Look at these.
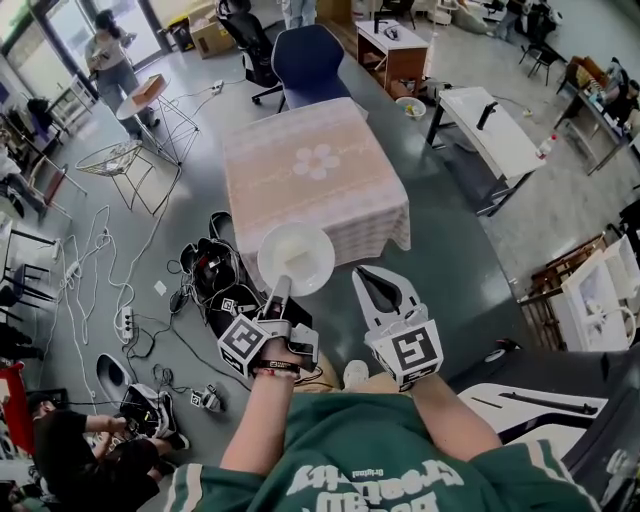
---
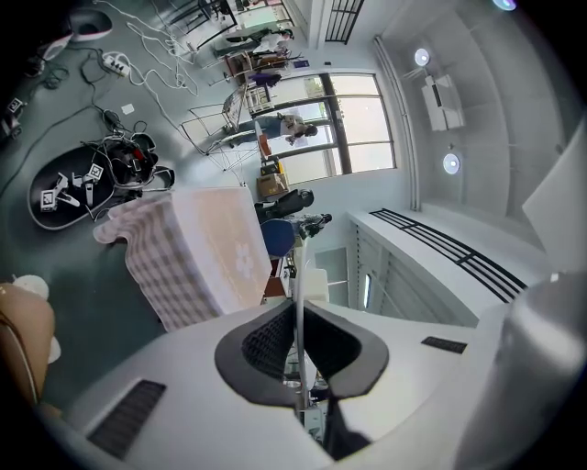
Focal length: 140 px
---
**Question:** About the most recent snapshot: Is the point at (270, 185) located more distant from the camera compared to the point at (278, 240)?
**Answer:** Yes

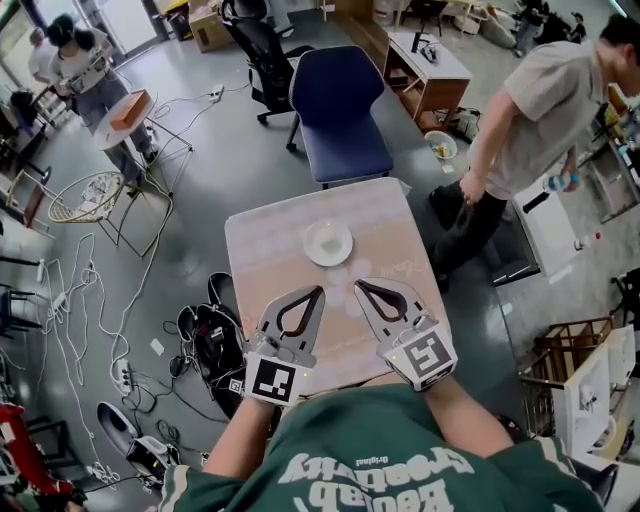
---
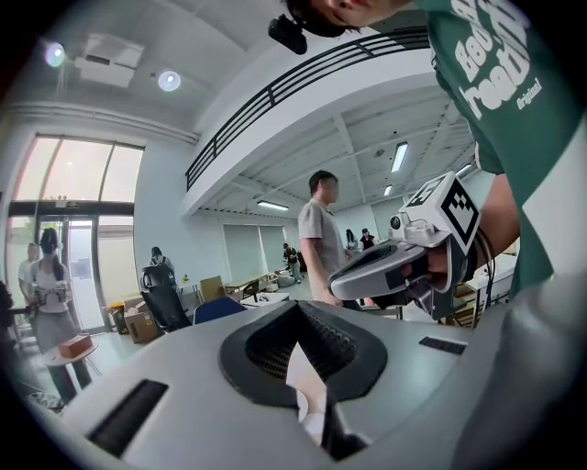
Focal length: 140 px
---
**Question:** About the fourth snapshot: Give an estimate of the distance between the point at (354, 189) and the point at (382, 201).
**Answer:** 1.25 m

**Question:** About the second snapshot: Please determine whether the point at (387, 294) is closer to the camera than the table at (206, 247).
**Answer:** No

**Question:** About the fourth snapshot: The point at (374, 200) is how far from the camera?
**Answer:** 4.22 m

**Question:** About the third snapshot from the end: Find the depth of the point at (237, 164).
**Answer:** 2.14 m

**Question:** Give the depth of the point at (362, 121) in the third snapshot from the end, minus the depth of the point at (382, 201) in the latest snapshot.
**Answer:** -0.88 m

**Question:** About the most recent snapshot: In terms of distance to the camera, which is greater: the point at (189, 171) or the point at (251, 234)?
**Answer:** The point at (251, 234)

